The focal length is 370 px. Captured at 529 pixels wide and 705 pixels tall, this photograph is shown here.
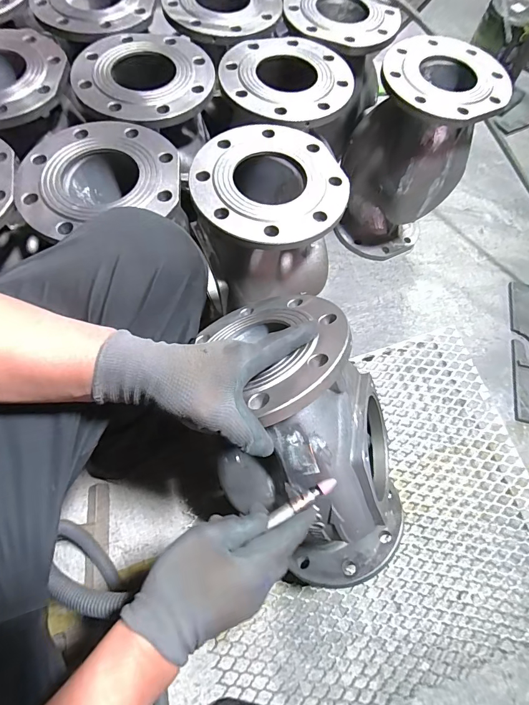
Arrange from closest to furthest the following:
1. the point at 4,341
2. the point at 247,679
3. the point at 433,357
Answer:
1. the point at 4,341
2. the point at 247,679
3. the point at 433,357

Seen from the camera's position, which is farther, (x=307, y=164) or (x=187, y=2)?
(x=187, y=2)

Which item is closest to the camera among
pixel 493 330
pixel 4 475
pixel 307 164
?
pixel 4 475

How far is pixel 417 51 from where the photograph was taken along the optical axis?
62.8cm

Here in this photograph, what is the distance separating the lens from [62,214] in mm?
457

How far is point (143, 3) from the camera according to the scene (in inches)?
24.86

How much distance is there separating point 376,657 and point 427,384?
0.48 m

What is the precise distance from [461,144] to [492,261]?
369 mm

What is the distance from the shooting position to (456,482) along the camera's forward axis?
27.28 inches

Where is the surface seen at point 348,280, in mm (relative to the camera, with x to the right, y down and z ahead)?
(199, -170, 877)

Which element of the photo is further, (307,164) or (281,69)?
(281,69)

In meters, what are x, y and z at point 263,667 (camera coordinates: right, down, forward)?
(-0.001, 0.503, 0.592)

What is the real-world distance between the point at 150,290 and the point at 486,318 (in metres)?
0.81

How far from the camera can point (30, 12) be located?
60.7 cm

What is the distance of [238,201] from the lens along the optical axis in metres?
0.48

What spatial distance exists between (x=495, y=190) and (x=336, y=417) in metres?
0.97

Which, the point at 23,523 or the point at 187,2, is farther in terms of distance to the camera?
the point at 187,2

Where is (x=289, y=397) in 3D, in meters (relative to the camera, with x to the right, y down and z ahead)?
(0.022, 0.040, 0.329)

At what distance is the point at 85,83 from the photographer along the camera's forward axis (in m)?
0.55

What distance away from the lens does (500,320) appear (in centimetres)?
85.5

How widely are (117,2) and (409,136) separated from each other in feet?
1.80

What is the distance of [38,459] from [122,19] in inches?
27.92

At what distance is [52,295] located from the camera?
0.32m
